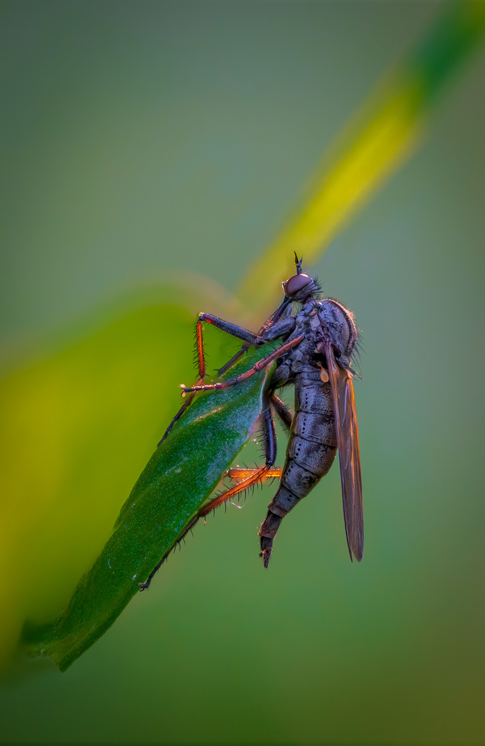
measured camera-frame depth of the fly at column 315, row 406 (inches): 0.8
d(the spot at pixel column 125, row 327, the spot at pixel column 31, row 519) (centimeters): 0.5
